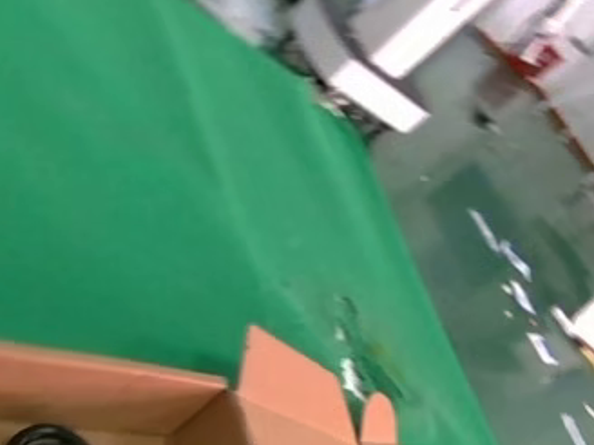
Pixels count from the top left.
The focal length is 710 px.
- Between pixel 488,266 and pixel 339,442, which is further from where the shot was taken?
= pixel 488,266
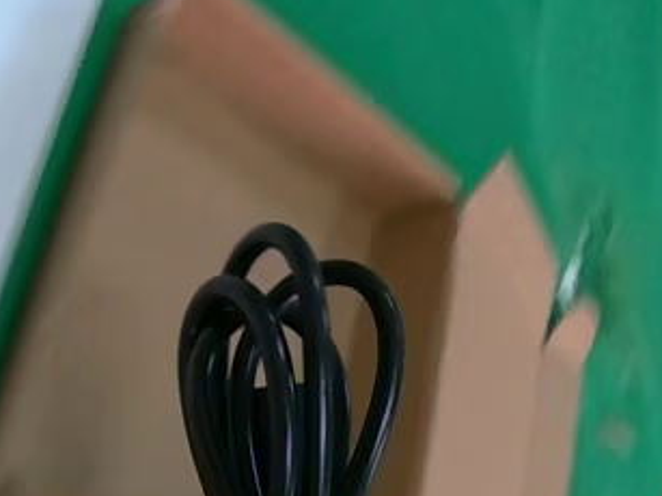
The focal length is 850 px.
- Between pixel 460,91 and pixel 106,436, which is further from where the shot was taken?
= pixel 460,91
